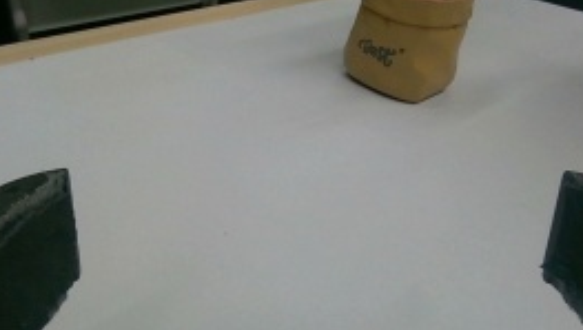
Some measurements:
shallower of pixel (x=504, y=136) and pixel (x=457, y=302): pixel (x=457, y=302)
3D distance between pixel (x=171, y=1) and pixel (x=504, y=136): 1829 mm
closest between pixel (x=171, y=1) and pixel (x=284, y=213): pixel (x=284, y=213)
